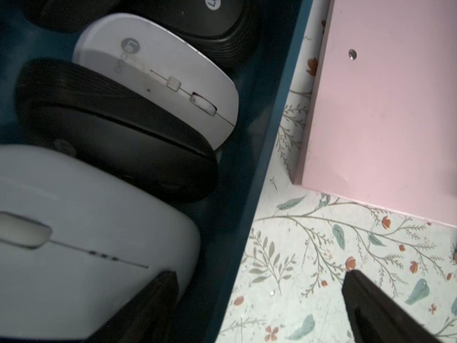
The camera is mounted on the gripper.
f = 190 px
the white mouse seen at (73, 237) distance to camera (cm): 6.9
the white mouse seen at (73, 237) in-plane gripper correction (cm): left 6.6, up 3.7
